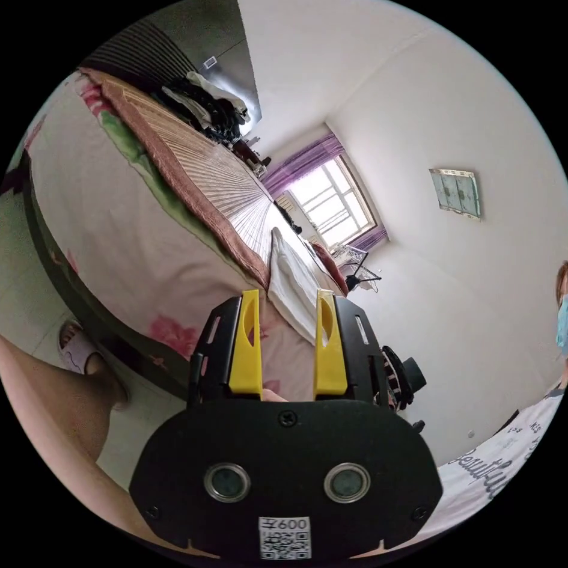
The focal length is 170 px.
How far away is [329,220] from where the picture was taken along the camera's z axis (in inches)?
200.79

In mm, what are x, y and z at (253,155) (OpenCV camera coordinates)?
(-504, -2145, 2342)

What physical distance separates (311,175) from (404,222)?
2.949 metres

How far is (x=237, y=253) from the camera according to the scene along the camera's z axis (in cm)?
25.6

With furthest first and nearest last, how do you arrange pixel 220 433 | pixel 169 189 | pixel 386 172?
pixel 386 172 → pixel 169 189 → pixel 220 433

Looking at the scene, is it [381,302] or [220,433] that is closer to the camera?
[220,433]

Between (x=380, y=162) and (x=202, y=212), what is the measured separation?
15.257 feet

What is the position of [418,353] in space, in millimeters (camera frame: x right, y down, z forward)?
(2709, 1370, 2597)

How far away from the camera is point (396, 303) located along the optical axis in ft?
11.793

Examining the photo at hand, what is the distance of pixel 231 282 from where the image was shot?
0.818 feet

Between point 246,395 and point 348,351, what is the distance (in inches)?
2.05

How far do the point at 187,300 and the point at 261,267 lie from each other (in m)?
0.144

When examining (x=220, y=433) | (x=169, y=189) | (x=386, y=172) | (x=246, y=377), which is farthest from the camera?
(x=386, y=172)

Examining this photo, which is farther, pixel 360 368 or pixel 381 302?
pixel 381 302

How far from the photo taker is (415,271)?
3700 millimetres

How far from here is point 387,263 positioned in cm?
454.4

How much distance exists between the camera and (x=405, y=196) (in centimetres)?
308.0

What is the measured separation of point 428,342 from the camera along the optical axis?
8.353 feet

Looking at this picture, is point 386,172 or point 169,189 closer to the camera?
point 169,189

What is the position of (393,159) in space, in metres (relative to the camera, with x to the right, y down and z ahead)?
(2.344, -2.701, 2.608)

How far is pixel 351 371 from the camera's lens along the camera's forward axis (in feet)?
0.220

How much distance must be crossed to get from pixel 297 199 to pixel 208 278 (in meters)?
5.117

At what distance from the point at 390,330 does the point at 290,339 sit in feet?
12.961
